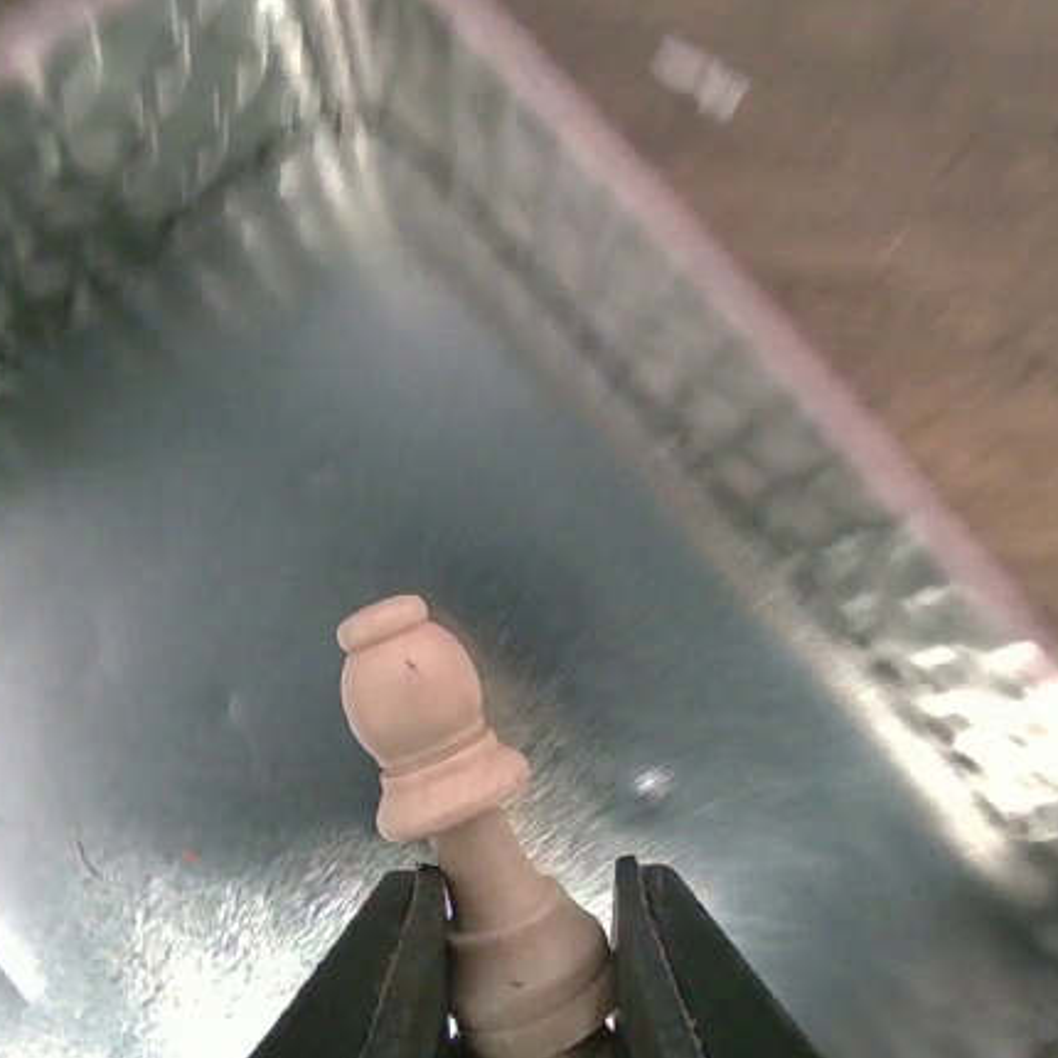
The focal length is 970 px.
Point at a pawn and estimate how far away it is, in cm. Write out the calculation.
Position in the image: (530, 953)
Edge pixels: (380, 604), (560, 1052)
Apparent span = √((560 - 380)² + (1052 - 604)²) = 483 px
Actual span ≈ 4.5 cm
Depth = focal length · actual span / apparent span = 970 · 4.5 / 483 = 9.0 cm
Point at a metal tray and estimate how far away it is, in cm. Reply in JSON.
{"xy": [234, 308], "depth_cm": 13.8}
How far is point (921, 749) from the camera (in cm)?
13.9
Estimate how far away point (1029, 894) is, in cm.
13.9
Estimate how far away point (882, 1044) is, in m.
0.14
